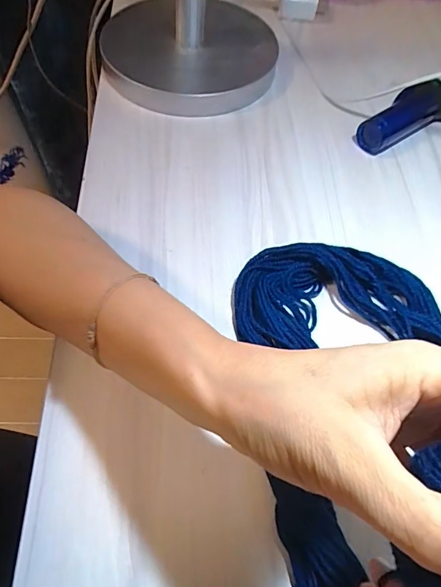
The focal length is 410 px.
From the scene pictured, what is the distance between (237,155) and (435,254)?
0.181m

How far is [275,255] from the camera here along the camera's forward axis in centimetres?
28.8

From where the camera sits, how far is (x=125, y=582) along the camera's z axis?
0.196 meters

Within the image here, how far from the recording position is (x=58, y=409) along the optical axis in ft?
0.771

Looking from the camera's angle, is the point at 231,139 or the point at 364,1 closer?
the point at 231,139

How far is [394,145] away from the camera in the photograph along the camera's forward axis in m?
0.393

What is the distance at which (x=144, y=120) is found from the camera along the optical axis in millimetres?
377

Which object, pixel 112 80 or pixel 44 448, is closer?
pixel 44 448

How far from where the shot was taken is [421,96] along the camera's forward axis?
389 millimetres

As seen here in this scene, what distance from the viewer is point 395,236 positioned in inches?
13.58

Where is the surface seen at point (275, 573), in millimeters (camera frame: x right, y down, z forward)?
(28, 142, 203)

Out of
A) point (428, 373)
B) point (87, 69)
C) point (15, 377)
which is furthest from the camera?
point (15, 377)

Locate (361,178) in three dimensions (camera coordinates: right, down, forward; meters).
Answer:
(0.123, -0.101, 0.370)

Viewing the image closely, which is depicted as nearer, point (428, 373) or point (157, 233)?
point (428, 373)

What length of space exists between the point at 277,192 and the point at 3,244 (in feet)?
0.725

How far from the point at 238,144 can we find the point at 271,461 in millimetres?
297

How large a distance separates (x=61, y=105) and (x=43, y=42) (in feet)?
0.291

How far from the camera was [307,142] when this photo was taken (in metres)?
0.385

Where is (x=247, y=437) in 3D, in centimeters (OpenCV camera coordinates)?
(0.9, 5.1, 14.2)

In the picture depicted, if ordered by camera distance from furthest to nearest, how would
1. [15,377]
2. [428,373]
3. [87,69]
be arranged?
[15,377] → [87,69] → [428,373]

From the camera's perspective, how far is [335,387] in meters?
0.140

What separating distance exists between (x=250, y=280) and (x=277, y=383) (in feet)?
0.487

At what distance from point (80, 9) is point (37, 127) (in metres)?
0.263
